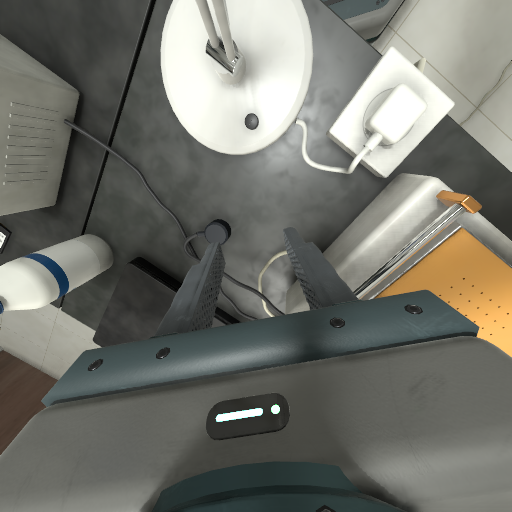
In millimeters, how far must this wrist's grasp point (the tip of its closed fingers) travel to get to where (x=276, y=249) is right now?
125

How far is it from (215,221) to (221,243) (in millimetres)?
33

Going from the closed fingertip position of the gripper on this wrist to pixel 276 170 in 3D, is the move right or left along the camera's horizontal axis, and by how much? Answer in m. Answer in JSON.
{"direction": "right", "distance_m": 0.029}

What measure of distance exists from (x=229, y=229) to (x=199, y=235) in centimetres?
4.5

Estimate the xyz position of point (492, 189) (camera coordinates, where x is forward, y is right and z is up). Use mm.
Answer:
(256, 279, 78)

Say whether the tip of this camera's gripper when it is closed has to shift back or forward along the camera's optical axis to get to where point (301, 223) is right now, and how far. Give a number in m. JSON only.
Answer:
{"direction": "forward", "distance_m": 0.099}

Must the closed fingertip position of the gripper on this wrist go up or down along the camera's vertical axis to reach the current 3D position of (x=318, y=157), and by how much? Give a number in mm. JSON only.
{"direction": "up", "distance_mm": 114}

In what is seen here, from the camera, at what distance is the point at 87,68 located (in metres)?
0.271

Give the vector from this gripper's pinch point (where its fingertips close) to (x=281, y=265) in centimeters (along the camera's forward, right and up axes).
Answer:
(13.0, 4.2, -2.4)

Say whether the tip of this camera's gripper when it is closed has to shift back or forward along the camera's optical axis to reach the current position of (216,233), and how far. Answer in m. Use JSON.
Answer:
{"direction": "forward", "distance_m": 0.102}

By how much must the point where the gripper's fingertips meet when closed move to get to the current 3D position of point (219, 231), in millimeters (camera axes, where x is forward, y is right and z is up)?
(101, -50, 26)

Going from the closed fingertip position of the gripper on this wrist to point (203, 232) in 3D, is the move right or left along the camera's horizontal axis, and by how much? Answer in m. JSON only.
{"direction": "left", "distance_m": 0.075}

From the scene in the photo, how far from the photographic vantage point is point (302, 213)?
0.988ft

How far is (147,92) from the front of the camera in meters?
0.271

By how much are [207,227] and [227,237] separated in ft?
0.103

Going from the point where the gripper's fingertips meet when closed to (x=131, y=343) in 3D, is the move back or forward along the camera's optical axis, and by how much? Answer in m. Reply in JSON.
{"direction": "back", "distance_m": 0.128}

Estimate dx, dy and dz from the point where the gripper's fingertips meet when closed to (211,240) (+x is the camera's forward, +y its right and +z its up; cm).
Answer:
(10.8, -6.3, 1.4)

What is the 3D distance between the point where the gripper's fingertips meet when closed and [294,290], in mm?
130

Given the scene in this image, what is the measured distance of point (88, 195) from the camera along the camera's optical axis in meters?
0.342

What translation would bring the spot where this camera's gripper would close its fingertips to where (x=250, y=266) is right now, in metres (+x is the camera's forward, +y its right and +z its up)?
(0.139, -0.006, -0.026)
